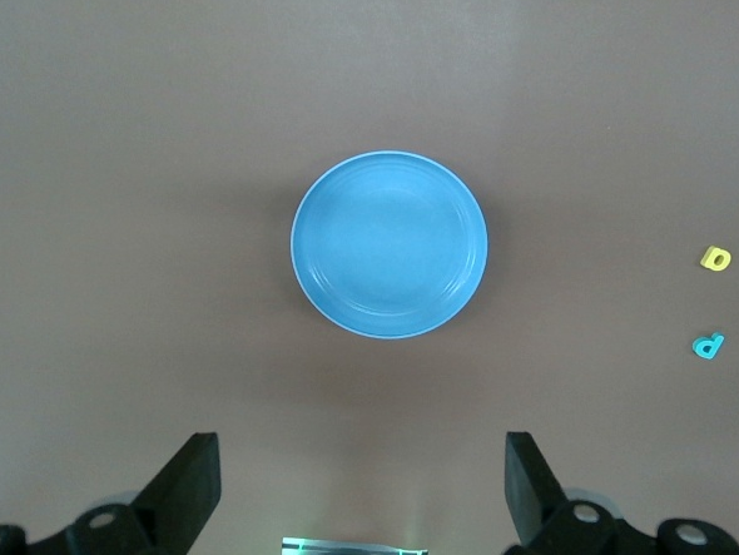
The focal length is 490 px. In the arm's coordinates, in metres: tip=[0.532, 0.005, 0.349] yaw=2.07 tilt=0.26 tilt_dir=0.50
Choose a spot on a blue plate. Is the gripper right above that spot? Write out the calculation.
Blue plate: at (388, 238)
Spot straight below the gripper: (383, 204)
Gap right in the image ≈ 0.004 m
Gap up in the image ≈ -0.036 m
Image right, in the arm's axes = (cos(yaw), sin(yaw)) = (cos(2.07), sin(2.07)) = (-0.479, 0.878)
Image up, in the arm's axes = (-sin(yaw), cos(yaw)) = (-0.878, -0.479)
Move = gap right * image right + gap up * image up = 0.004 * (-0.479, 0.878) + (-0.036) * (-0.878, -0.479) = (0.030, 0.021) m
New position = tip + move = (0.532, 0.005) + (0.030, 0.021) = (0.562, 0.026) m
Length of the move = sqrt(0.030^2 + 0.021^2) = 0.037 m
Lined up (within 0.02 m)? 0.037 >= 0.02, so no
